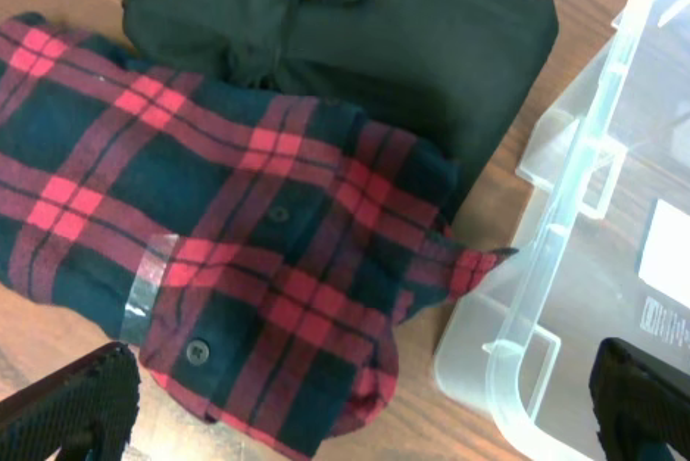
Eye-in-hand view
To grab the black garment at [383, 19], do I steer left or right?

right

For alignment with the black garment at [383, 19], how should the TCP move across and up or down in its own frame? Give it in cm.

right by 2.0 cm, then up by 3.7 cm

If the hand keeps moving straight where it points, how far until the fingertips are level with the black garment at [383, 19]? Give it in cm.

about 27.4 cm

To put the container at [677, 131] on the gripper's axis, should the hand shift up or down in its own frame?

down

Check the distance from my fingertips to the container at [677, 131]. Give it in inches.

about 14.1 in

